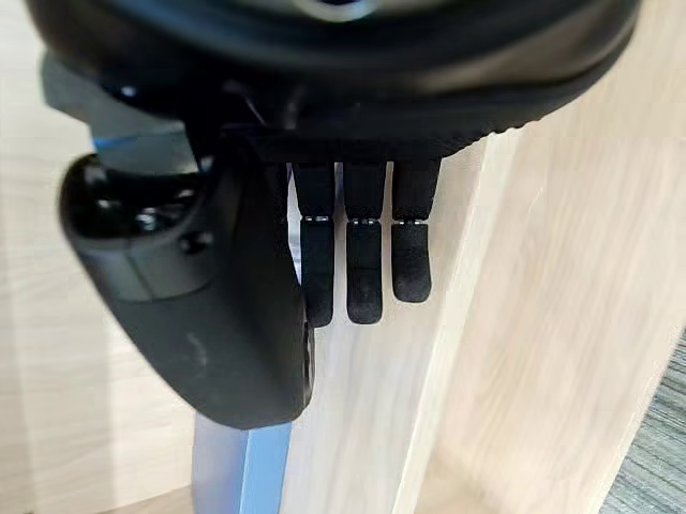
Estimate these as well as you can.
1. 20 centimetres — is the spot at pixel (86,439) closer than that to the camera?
No.
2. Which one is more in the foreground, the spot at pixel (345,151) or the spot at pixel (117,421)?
The spot at pixel (345,151).
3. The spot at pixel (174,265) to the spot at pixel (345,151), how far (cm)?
4.7 centimetres.
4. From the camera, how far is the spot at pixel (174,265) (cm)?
4.4 centimetres.
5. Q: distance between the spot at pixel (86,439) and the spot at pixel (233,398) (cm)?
40.2 centimetres.
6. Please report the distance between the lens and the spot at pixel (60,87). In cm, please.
4.3 centimetres.
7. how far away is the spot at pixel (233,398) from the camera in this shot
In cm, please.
6.2 centimetres.
